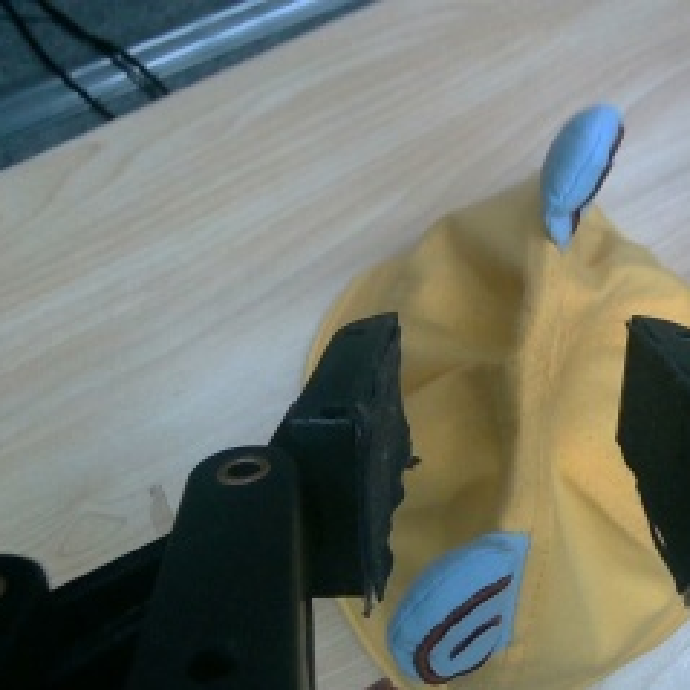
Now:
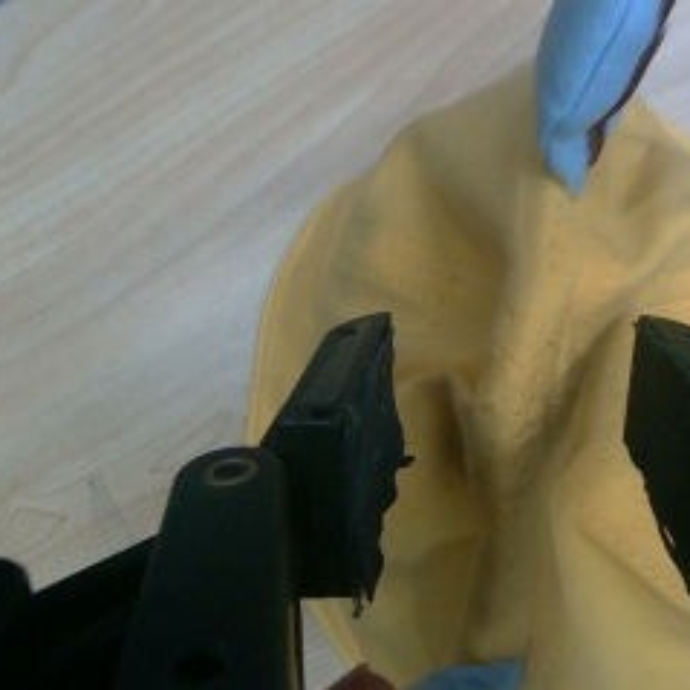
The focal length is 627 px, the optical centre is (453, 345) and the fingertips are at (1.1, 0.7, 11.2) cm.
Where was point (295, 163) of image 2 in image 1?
[338, 246]
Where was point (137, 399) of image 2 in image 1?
[196, 424]
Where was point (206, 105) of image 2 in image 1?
[271, 201]
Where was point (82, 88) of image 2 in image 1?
[173, 183]
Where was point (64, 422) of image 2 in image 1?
[133, 441]
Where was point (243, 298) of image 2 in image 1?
[292, 346]
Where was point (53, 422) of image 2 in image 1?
[123, 441]
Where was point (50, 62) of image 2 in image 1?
[149, 163]
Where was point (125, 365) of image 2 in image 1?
[189, 396]
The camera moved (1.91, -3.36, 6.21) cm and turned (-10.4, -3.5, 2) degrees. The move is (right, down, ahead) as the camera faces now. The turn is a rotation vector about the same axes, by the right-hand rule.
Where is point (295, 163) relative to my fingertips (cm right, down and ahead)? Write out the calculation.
In image 1: (338, 246)
Lens distortion: small
With the camera's turn undone = (338, 246) rotated by (10.4, 3.5, -2) degrees = (367, 130)
Disparity in x = 367 - 295 = 72 px
Pixels from centre = 367 - 453 = -86 px
Depth = (focal length * move right - pixels from centre * move ahead) / disparity = (627 * 1.91 - (-86) * 6.21) / 72 = (1197.57 - (-534.06)) / 72 = 1731.63 / 72 = 24.1 cm
Right of the camera = (x - centre x) * depth / focal length = (295 - 453) * 24.1 / 627 = -6.1 cm
Down from the camera = (y - centre y) * depth / focal length = (163 - 345) * 24.1 / 627 = -7.0 cm
Offset = (right, down, depth) - fingertips = (-6.1, -7.0, 24.1) - (1.1, 0.7, 11.2) = (-7.2, -7.7, 12.9) cm
Would closing now pinch that exact spot? no
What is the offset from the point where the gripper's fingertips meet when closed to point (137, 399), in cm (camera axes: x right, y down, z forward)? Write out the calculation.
In image 1: (196, 424)
Lens distortion: small
With the camera's turn undone = (196, 424) rotated by (10.4, 3.5, -2) degrees = (242, 317)
Disparity in x = 242 - 137 = 105 px
Pixels from centre = 242 - 453 = -211 px
Depth = (focal length * move right - pixels from centre * move ahead) / disparity = (627 * 1.91 - (-211) * 6.21) / 105 = (1197.57 - (-1310.31)) / 105 = 2507.88 / 105 = 23.9 cm
Right of the camera = (x - centre x) * depth / focal length = (137 - 453) * 23.9 / 627 = -12.0 cm
Down from the camera = (y - centre y) * depth / focal length = (399 - 345) * 23.9 / 627 = 2.1 cm
Offset = (right, down, depth) - fingertips = (-12.0, 2.1, 23.9) - (1.1, 0.7, 11.2) = (-13.1, 1.4, 12.7) cm
Would closing now pinch that exact spot? no
